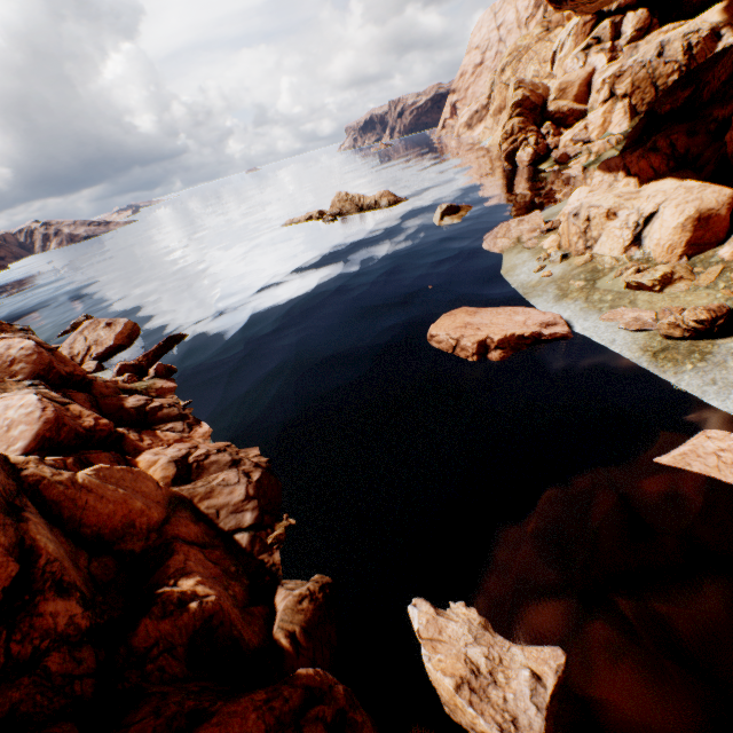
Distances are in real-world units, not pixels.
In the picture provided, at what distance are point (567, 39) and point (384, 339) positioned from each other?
6004cm

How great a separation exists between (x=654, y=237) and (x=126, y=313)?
123 feet

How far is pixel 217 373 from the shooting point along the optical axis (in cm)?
1845

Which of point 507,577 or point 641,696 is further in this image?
point 507,577

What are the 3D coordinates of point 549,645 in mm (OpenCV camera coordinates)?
(3226, 4925, 6473)

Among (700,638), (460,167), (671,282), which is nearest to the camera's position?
(700,638)

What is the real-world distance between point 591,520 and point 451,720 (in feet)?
15.5

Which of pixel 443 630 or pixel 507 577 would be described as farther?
pixel 507 577

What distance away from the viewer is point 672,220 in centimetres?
1284

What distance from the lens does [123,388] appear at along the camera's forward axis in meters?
15.9

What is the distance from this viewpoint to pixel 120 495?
7.39 meters

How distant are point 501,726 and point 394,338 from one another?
13.3 m

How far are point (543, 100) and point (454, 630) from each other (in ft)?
170

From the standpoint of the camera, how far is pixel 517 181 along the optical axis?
36875 millimetres

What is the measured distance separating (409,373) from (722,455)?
8.90 meters

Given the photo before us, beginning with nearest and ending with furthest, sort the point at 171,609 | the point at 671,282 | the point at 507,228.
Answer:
1. the point at 171,609
2. the point at 671,282
3. the point at 507,228

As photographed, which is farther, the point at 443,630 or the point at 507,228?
the point at 507,228

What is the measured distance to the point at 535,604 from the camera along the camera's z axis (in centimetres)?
702

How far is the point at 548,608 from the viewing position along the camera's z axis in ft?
22.7

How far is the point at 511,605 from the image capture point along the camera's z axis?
7102 millimetres

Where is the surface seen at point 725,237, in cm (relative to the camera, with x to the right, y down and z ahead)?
(1202, -431, 1227)

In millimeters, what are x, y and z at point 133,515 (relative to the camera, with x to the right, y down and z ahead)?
(-4765, 3055, 7492)

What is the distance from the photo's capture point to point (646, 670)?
5.91m
